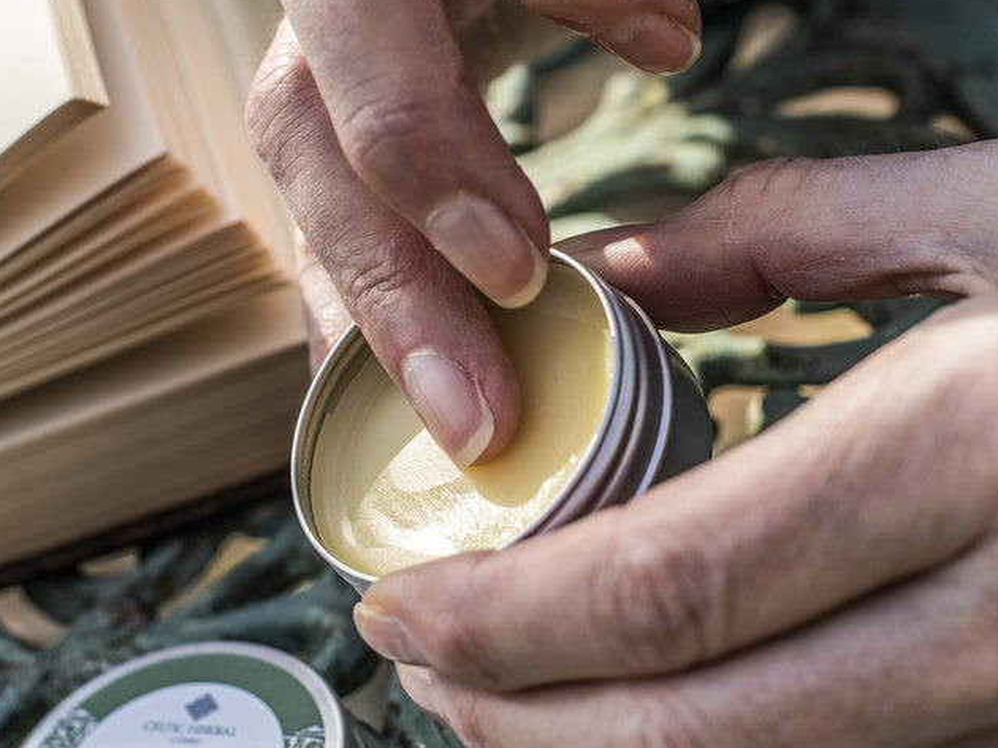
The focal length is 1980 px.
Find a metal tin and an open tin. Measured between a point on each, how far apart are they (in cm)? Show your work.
Metal tin: at (618, 438), depth ≈ 29.0 cm
Open tin: at (545, 469), depth ≈ 30.6 cm
Difference across the image ≈ 1.0 cm
Depth difference = 30.6 − 29.0 = 1.6 cm
Straight-line distance = √(difference across the image² + depth difference²) = √(1.0² + 1.6²) = 1.9 cm
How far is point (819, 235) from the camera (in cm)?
31.8
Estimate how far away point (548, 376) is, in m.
0.318
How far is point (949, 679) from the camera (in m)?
0.261
